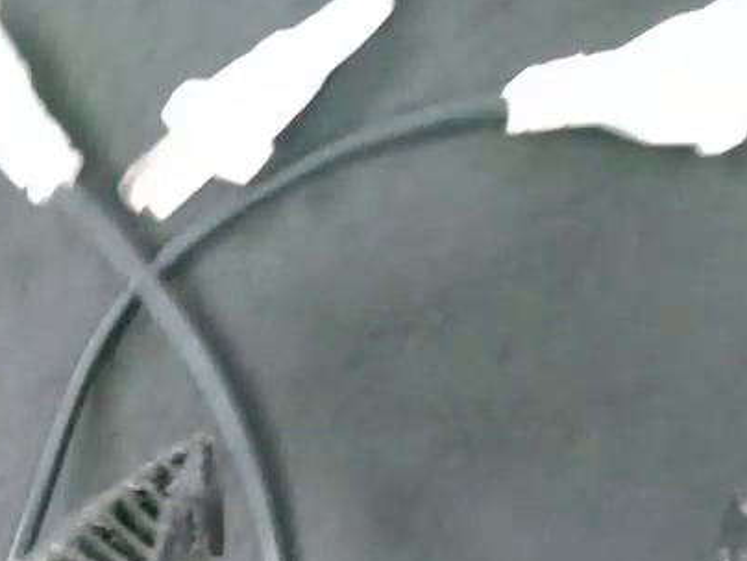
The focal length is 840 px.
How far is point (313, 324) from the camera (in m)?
0.159
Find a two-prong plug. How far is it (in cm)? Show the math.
Position in the image: (666, 80)
Edges: (661, 23), (709, 155)
Apparent size = sqrt((709 - 661)**2 + (155 - 23)**2) = 140 px
Physical size ~ 2.6 cm
Distance = focal length * physical size / apparent size = 840 * 2.6 / 140 = 15.6 cm
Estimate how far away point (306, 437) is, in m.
0.157
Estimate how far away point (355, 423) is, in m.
0.158
